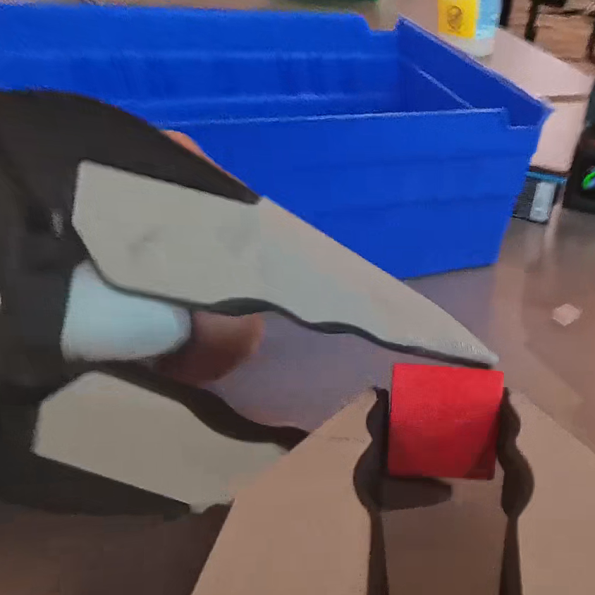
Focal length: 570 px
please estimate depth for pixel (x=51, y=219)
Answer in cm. about 15.8 centimetres
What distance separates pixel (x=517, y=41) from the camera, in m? about 0.938 metres
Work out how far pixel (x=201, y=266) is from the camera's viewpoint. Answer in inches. about 5.7 inches
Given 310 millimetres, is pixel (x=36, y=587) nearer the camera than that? yes
